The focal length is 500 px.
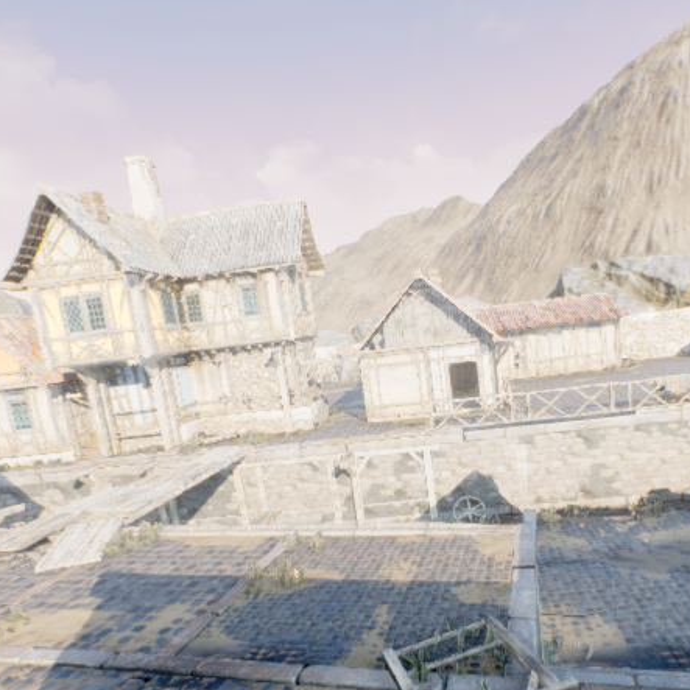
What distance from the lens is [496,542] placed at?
27.4 ft

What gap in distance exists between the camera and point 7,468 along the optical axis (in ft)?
73.5

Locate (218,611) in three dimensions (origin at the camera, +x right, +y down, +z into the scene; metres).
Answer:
(-1.93, 4.15, 7.58)

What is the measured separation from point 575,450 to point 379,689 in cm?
1386

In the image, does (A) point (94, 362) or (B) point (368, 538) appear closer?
(B) point (368, 538)

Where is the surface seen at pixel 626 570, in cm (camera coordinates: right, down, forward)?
(768, 615, 1211)

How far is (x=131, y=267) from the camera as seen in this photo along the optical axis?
1860 centimetres

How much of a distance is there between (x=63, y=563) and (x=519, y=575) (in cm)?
907

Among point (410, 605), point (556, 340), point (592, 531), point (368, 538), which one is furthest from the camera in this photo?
point (556, 340)

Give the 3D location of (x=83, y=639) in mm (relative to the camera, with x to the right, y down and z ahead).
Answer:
(-3856, 4416, 7475)

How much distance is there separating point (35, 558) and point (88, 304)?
10.9 m

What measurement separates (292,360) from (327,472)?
19.2ft

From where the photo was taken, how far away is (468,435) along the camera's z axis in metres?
17.2

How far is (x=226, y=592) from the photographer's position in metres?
8.14

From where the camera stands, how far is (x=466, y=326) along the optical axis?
2050 cm

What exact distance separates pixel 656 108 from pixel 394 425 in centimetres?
7676

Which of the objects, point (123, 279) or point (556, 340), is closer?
point (123, 279)

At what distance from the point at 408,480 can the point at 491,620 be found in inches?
478

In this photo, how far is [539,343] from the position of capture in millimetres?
28726

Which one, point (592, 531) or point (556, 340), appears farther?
point (556, 340)

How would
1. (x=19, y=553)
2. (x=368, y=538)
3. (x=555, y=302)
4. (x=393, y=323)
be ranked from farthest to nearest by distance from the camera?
(x=555, y=302) > (x=393, y=323) > (x=19, y=553) > (x=368, y=538)

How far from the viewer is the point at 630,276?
35941 millimetres

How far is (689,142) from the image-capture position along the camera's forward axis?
62556 millimetres
